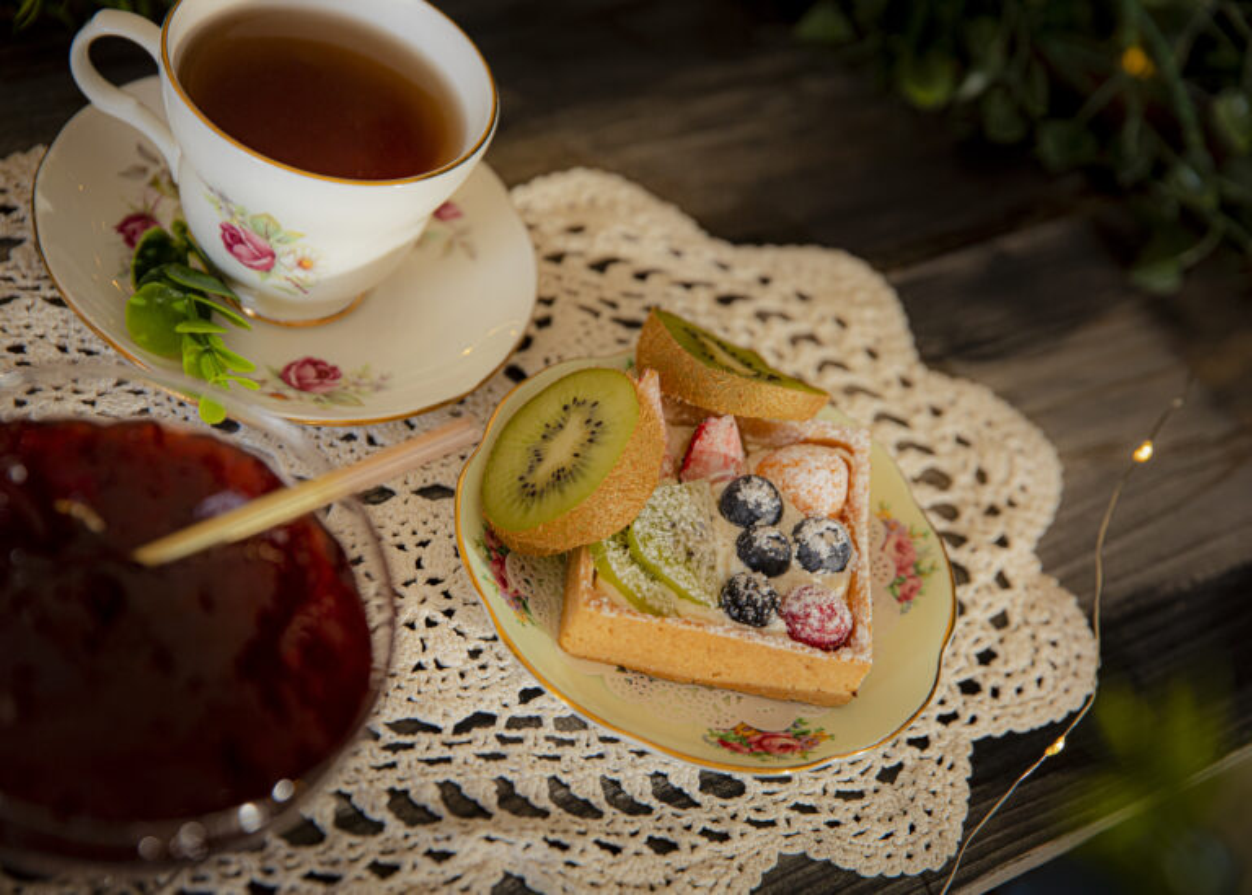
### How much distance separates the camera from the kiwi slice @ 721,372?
41.5 cm

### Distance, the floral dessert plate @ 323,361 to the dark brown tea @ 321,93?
7.3 cm

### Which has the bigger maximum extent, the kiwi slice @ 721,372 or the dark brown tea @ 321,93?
The dark brown tea

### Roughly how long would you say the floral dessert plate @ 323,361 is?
13.6 cm

